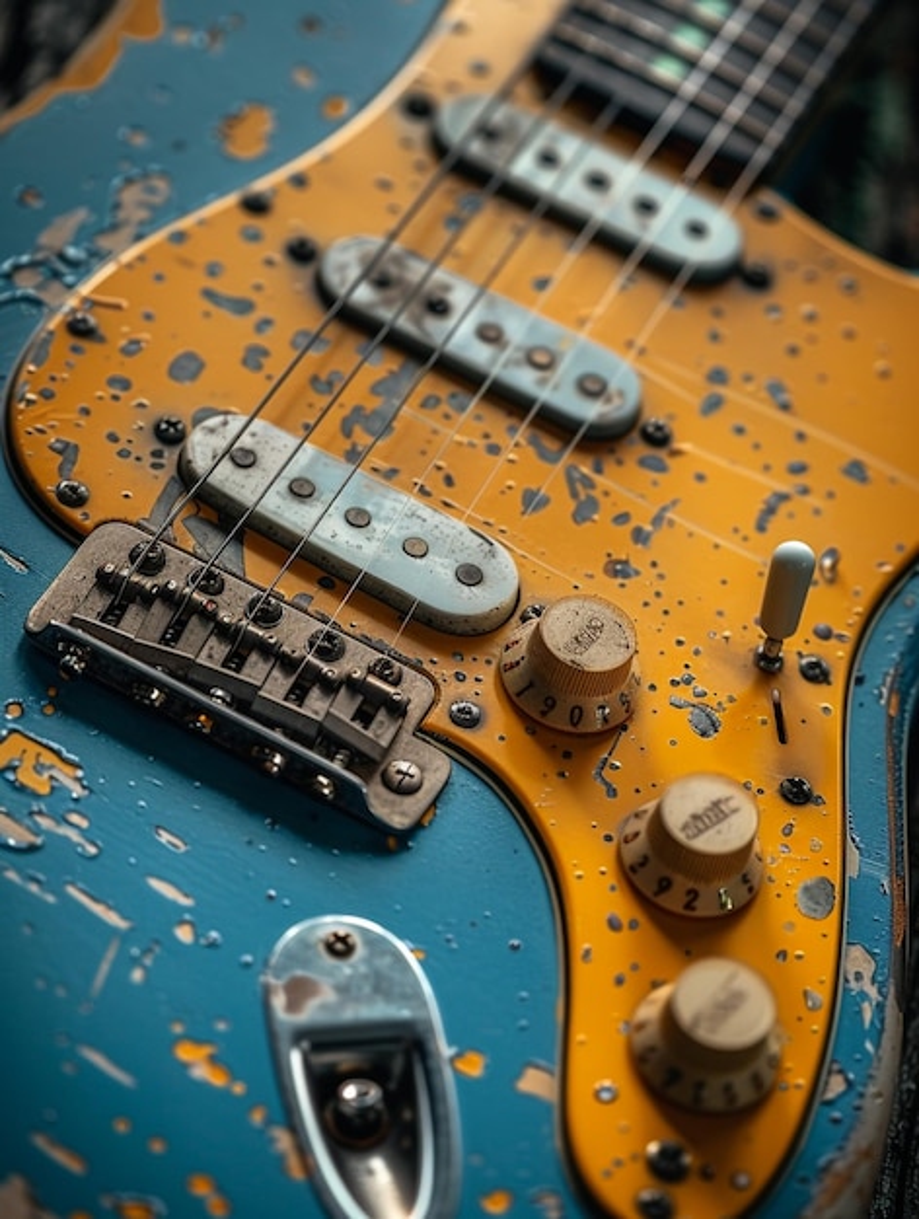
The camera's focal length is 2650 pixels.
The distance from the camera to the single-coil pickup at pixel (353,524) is 19.4 inches.
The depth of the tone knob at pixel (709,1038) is 17.1 inches.
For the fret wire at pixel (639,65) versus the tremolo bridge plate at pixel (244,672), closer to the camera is the tremolo bridge plate.
